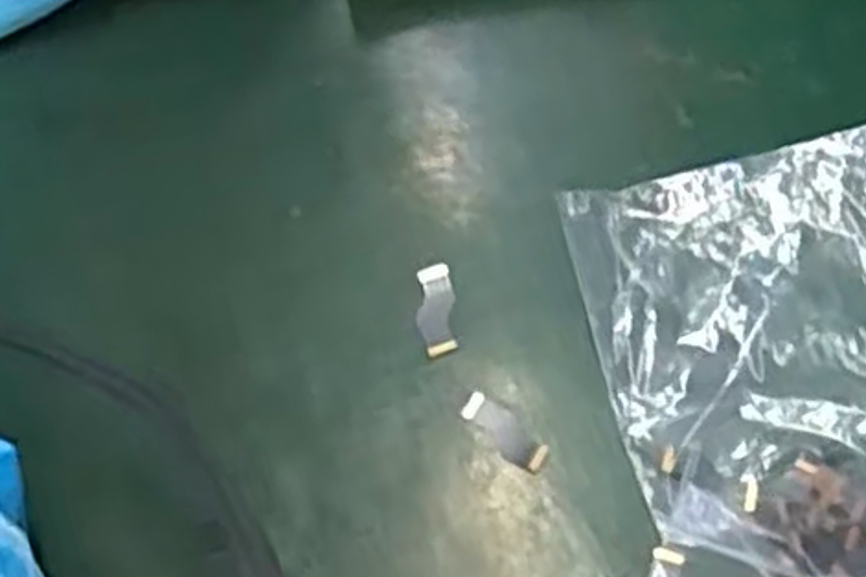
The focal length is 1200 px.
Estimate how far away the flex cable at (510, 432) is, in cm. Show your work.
Edges: (468, 396), (542, 468)
Real size ≈ 2.8 cm
Apparent size = sqrt((542 - 468)^2 + (468 - 396)^2) = 103 px
Distance from the camera = focal length * real size / apparent size = 1200 * 2.8 / 103 = 32.6 cm
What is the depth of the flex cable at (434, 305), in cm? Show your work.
Edges: (432, 264), (438, 357)
Real size ≈ 2.6 cm
Apparent size = sqrt((438 - 432)^2 + (357 - 264)^2) = 93 px
Distance from the camera = focal length * real size / apparent size = 1200 * 2.6 / 93 = 33.5 cm
